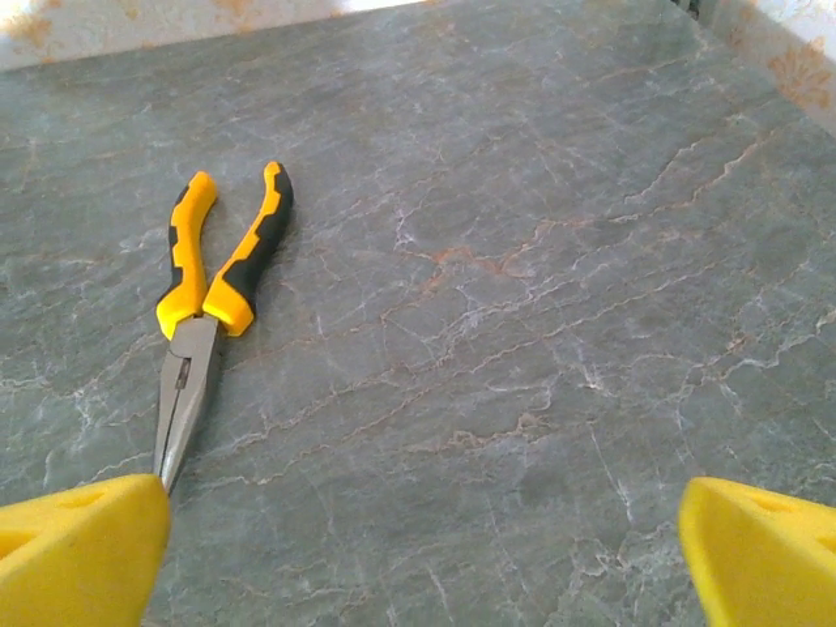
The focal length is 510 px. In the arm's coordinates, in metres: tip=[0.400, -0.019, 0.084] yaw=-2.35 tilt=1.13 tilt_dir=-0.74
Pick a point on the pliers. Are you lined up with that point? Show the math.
Pliers: pixel (209, 294)
Spot straight below the gripper: (448, 578)
Gap right in the picture ~ -0.088 m
Gap up in the picture ~ 0.097 m
Picture right, in the arm's axes = (cos(yaw), sin(yaw)) = (cos(-2.35), sin(-2.35)) = (-0.703, -0.711)
Picture up, in the arm's axes = (-sin(yaw), cos(yaw)) = (0.711, -0.703)
Move = gap right * picture right + gap up * picture up = -0.088 * (-0.703, -0.711) + 0.097 * (0.711, -0.703) = (0.131, -0.006) m
Target = tip + move = (0.400, -0.019) + (0.131, -0.006) = (0.531, -0.025) m
Distance to move = sqrt(0.131**2 + (-0.006)**2) = 0.131 m
Lined up (within 0.02 m)? 0.131 >= 0.02, so no
